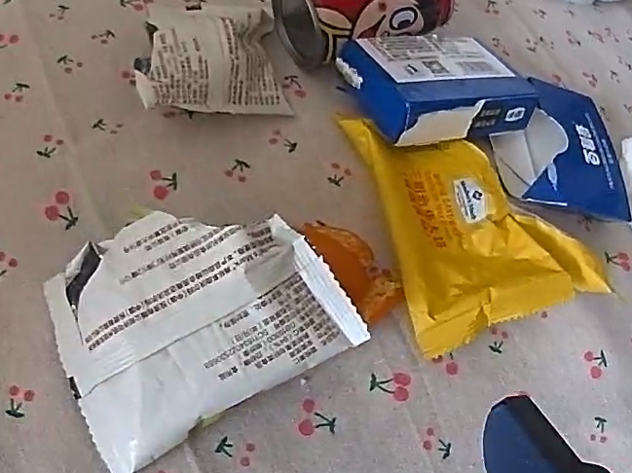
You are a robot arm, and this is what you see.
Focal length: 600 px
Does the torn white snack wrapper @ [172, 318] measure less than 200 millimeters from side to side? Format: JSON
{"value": true}

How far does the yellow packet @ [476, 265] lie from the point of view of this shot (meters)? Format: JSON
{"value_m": 0.242}

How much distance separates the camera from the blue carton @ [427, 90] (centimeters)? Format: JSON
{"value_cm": 25.3}

